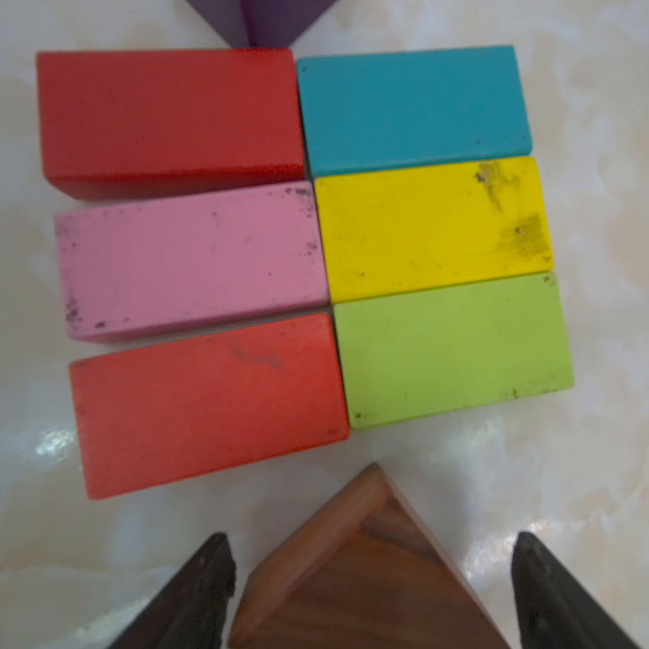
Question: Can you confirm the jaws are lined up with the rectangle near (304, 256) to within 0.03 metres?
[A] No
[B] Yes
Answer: A

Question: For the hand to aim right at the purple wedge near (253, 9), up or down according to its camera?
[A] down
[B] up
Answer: B

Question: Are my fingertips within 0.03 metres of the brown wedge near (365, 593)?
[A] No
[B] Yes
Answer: B

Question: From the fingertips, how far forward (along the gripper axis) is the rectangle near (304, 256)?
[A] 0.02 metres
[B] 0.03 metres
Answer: B

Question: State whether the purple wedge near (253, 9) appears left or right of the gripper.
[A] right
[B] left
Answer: B

